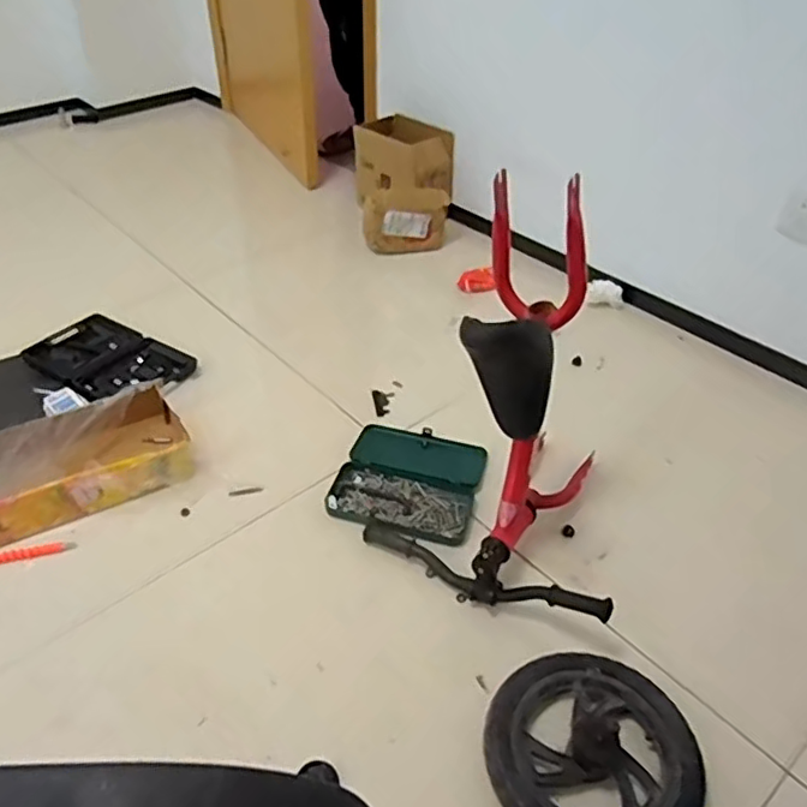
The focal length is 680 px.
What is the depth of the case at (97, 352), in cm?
149.8
